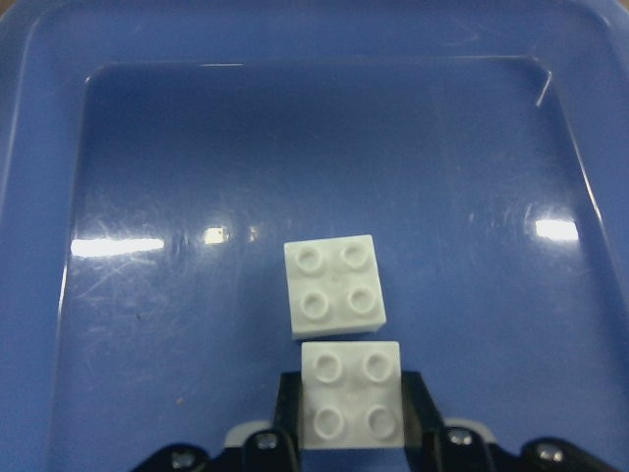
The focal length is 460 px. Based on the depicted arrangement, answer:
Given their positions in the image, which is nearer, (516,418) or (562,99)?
(516,418)

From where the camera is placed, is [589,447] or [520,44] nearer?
[589,447]

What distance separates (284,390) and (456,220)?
0.324 ft

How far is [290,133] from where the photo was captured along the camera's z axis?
0.652ft

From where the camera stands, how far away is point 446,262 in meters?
0.18

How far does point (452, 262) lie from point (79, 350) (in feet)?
0.47

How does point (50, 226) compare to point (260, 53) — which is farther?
point (260, 53)

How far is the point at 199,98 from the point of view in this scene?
20.2cm

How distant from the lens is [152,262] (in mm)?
175

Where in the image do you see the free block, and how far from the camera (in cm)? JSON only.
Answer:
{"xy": [334, 286], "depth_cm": 15.5}

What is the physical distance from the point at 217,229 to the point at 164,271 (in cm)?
2.6

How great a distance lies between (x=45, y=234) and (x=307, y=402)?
0.375ft

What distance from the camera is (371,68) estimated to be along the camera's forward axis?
0.701ft

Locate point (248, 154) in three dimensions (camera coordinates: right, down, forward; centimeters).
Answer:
(-2.9, -3.4, 19.4)

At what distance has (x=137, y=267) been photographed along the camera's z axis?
0.570 feet

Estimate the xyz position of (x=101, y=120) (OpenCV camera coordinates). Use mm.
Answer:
(-92, -49, 195)

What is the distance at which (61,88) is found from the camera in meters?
0.19

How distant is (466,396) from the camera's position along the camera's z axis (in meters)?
0.17

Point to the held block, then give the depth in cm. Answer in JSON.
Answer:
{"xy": [350, 394], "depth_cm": 14.5}
